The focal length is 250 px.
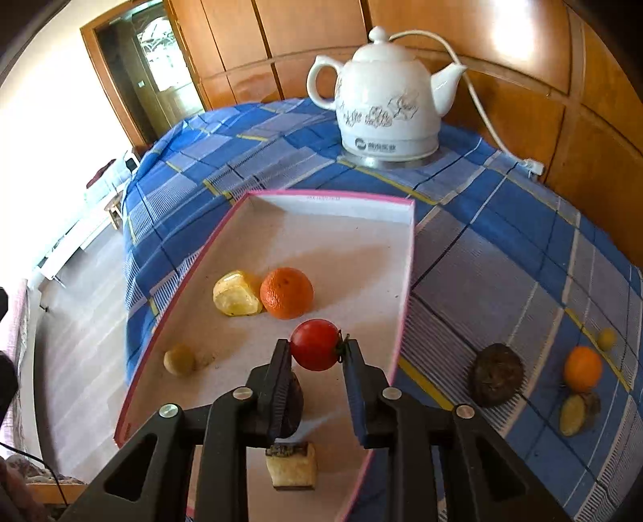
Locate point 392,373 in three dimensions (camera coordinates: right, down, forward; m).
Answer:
(0.044, 0.054, 0.131)

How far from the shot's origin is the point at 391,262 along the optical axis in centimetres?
20.6

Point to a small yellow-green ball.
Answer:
[606,339]

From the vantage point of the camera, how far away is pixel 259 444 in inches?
2.52

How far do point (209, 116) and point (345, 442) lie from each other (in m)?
0.92

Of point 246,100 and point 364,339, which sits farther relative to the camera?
point 246,100

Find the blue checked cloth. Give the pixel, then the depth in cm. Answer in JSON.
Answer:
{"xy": [502, 261], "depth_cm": 18.8}

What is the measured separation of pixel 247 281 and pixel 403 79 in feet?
0.92

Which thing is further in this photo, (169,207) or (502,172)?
(169,207)

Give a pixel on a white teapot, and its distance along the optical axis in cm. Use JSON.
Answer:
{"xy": [388, 96], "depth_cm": 21.8}

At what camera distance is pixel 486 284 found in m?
0.18

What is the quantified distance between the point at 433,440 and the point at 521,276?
20.3 cm

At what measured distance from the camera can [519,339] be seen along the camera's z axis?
0.15m

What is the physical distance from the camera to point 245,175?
34.4 centimetres

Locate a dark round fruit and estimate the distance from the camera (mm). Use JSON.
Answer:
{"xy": [496, 380], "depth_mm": 120}

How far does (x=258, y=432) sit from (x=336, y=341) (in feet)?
0.19

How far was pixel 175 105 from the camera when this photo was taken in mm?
2796

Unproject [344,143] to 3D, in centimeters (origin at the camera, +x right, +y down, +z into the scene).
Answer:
(4.1, -20.1, 32.1)

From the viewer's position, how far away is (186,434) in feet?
0.20

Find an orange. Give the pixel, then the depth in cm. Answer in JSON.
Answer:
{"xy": [286, 292], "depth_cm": 17.3}

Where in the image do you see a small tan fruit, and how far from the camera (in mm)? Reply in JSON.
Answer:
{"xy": [180, 360], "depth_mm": 168}

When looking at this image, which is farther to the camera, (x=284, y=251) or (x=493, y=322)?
(x=284, y=251)

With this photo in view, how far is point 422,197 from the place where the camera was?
9.81 inches
